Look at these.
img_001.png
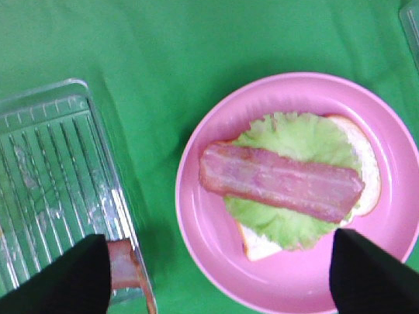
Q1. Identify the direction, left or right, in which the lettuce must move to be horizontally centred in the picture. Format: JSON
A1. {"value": "left"}

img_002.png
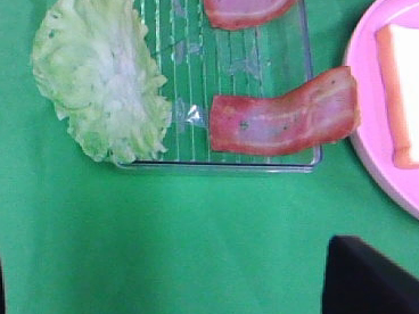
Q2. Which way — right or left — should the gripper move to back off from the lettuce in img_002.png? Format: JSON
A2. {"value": "right"}

